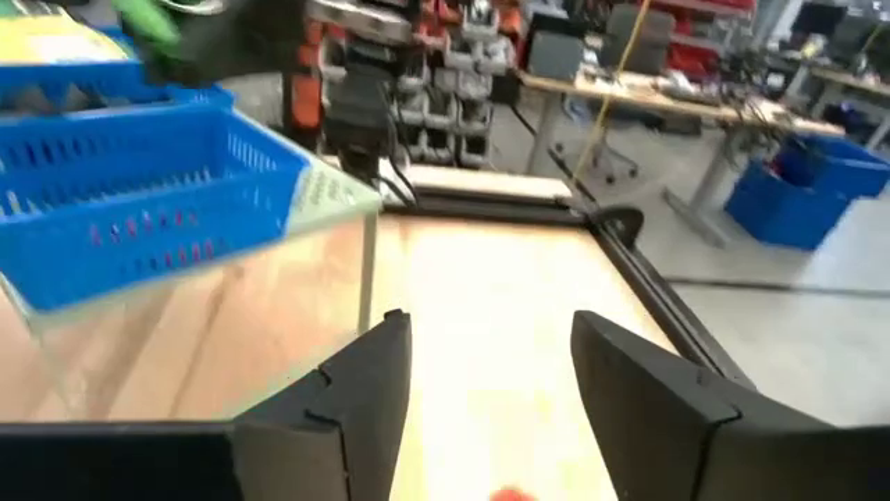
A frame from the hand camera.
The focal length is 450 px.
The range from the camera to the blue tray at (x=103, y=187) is 270 mm.
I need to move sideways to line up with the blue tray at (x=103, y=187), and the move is 220 mm left.
